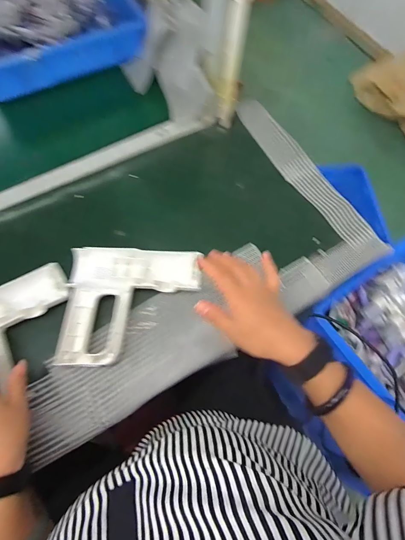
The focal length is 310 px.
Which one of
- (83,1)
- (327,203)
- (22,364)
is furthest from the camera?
(83,1)

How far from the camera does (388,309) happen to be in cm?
62.7

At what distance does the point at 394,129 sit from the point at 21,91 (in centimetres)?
176.0

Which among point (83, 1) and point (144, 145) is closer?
point (144, 145)

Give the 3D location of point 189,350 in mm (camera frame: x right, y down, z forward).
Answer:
(-19, 122, 469)

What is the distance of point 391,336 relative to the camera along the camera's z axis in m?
0.61

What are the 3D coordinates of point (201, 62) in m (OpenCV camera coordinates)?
(-0.003, -0.378, 0.561)

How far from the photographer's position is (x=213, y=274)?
38.1cm

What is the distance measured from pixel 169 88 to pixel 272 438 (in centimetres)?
65.2

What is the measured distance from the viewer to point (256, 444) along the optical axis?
357mm

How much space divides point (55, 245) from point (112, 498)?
1.334 feet

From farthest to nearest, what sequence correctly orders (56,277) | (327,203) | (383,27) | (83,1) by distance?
(383,27)
(83,1)
(327,203)
(56,277)

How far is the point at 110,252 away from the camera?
1.654 ft

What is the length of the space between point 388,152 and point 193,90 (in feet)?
4.96

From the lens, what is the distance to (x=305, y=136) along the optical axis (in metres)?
1.88

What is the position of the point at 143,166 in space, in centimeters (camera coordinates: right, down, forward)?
(-11.2, -19.7, 58.9)

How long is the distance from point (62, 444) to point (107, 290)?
0.22 m

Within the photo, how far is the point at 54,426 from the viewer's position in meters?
0.43

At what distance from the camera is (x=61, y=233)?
549mm

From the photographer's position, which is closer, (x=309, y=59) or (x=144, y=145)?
(x=144, y=145)

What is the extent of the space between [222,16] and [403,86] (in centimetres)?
146.7

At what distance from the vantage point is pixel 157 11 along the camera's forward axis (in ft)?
2.02

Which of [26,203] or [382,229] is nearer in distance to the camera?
[26,203]
